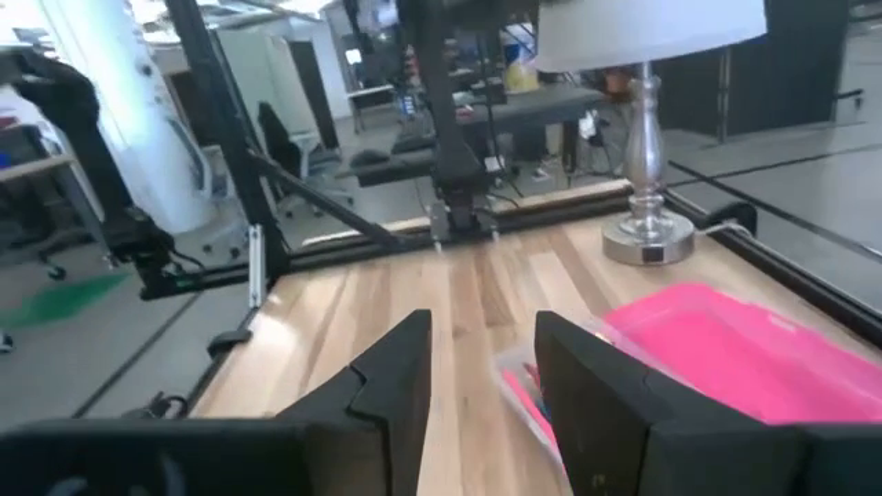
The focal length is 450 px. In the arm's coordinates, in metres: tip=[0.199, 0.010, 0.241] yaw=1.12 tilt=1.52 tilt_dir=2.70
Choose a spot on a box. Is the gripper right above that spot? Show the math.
Box: pixel (518, 376)
Spot straight below the gripper: below the picture
Gap right in the picture: about 0.028 m
Gap up in the picture: about 0.267 m
Picture right, in the arm's axes = (cos(yaw), sin(yaw)) = (cos(1.12), sin(1.12)) = (0.436, 0.900)
Picture up, in the arm's axes = (-sin(yaw), cos(yaw)) = (-0.900, 0.436)
Move = gap right * picture right + gap up * picture up = 0.028 * (0.436, 0.900) + 0.267 * (-0.900, 0.436) = (-0.228, 0.142) m
Target = tip + move = (0.199, 0.010) + (-0.228, 0.142) = (-0.029, 0.152) m
Distance to move = sqrt((-0.228)^2 + 0.142^2) = 0.269 m
Lined up (within 0.02 m)? 0.269 >= 0.02, so no
